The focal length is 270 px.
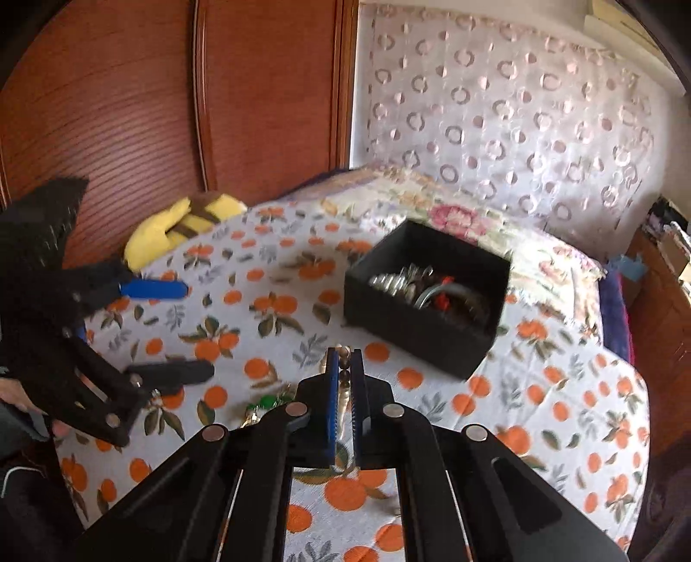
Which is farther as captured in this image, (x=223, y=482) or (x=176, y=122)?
(x=176, y=122)

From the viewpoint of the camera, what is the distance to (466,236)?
0.915 meters

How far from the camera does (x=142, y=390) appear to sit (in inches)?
3.87

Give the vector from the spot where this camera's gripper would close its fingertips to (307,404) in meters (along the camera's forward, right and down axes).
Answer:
(-0.047, -0.013, 0.001)

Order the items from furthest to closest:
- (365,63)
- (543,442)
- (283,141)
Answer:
(365,63)
(283,141)
(543,442)

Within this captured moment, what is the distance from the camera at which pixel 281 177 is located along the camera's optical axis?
1050 mm

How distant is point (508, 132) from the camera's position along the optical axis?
4.385 ft

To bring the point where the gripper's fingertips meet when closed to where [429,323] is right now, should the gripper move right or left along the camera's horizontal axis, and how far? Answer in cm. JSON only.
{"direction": "right", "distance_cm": 6.1}

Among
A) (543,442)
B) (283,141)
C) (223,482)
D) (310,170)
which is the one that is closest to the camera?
(223,482)

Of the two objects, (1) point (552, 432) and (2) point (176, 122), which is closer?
(1) point (552, 432)

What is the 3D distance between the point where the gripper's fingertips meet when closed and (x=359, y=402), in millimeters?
46

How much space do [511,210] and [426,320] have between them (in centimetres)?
198.7

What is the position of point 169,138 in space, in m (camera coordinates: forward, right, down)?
(0.597, -0.544, -0.481)

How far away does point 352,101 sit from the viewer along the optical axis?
1836mm

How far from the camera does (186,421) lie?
0.532 feet

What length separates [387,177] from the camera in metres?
1.227

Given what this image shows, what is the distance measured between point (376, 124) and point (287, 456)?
232.9 cm

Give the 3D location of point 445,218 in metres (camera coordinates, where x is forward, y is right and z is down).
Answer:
(1.008, 0.417, -0.298)

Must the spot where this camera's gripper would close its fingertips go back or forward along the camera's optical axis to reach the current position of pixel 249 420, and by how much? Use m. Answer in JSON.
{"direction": "forward", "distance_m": 0.040}

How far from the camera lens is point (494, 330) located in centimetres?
17.1

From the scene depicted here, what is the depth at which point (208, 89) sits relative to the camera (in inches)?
22.71

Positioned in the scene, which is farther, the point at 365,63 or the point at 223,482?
the point at 365,63

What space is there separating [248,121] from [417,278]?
2.925 feet

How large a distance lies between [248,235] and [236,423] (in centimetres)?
26.5

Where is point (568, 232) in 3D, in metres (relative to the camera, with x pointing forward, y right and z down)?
(1.405, 1.654, -0.438)

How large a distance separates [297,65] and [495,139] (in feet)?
4.664

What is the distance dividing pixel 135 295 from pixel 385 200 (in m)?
1.033
